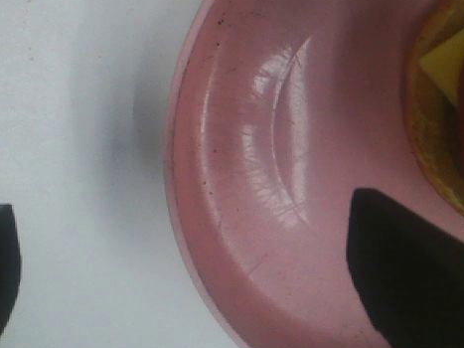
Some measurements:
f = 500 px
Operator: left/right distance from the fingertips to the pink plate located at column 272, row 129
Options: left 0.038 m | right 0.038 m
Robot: right 0.038 m
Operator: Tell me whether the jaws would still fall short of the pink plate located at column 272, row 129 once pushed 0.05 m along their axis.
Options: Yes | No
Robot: Yes
